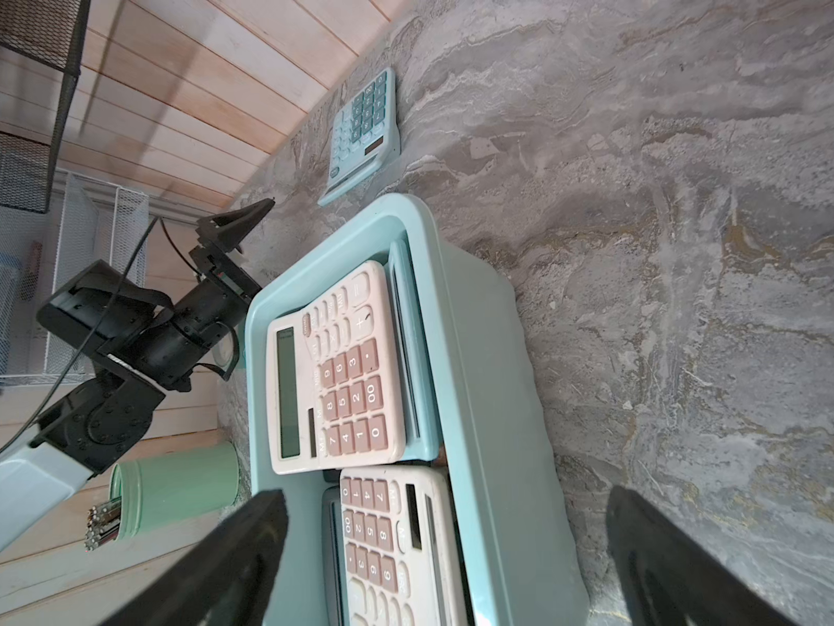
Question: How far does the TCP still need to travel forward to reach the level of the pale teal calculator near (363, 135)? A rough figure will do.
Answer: 41cm

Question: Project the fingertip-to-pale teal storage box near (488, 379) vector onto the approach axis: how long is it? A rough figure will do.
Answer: 10cm

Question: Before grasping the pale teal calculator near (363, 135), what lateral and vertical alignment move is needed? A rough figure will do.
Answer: left: 11cm, up: 7cm

